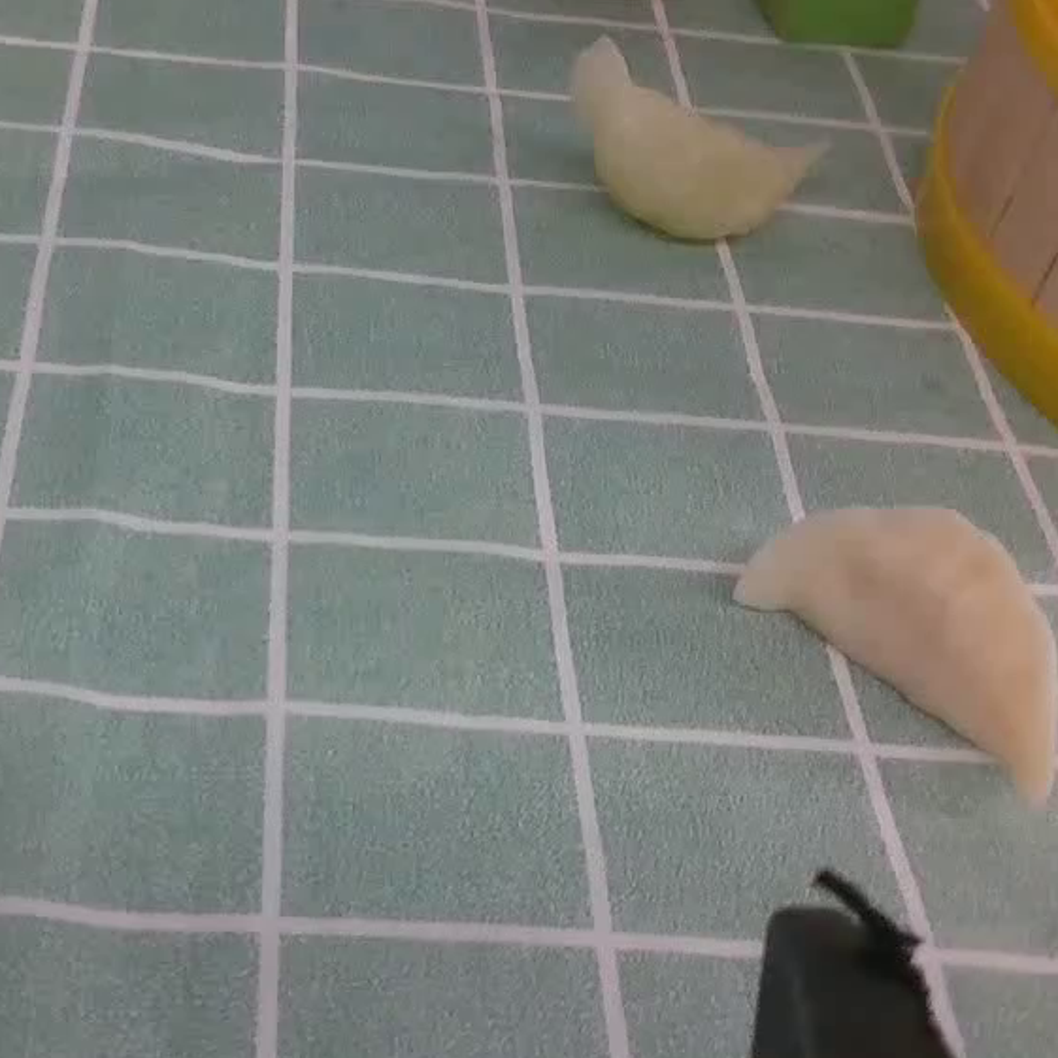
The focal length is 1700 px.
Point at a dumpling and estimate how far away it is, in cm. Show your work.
Position in the image: (921, 632)
Edges: (892, 685), (993, 537)
Size in pixels = sqrt((993 - 892)^2 + (685 - 537)^2) = 179 px
Physical size ≈ 2.9 cm
Distance = focal length * physical size / size in pixels = 1700 * 2.9 / 179 = 27.5 cm
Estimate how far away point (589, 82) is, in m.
0.379
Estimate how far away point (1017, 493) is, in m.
0.323
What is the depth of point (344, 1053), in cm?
22.2
